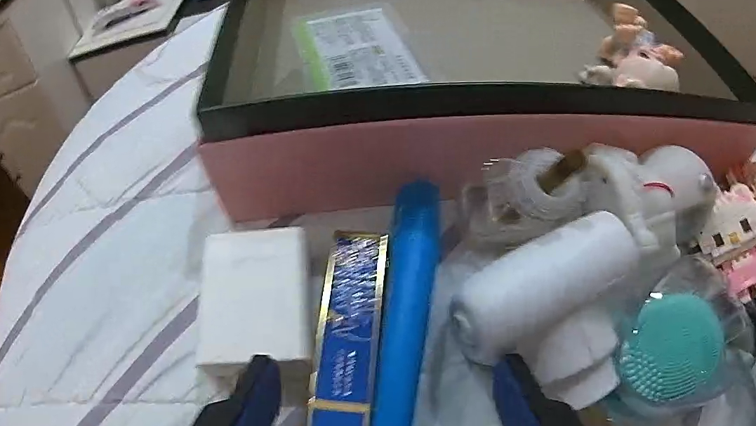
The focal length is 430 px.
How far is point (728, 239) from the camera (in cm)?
14.7
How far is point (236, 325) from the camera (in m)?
0.133
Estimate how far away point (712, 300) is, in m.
0.131
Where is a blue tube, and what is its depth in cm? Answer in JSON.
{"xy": [414, 236], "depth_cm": 14.9}
